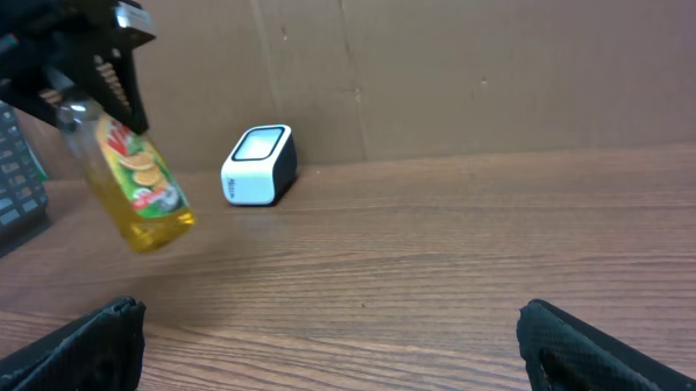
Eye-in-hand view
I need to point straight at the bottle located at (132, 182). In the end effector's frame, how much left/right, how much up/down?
160 millimetres to the left, then 50 millimetres down
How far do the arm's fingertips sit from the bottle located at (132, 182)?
252 millimetres
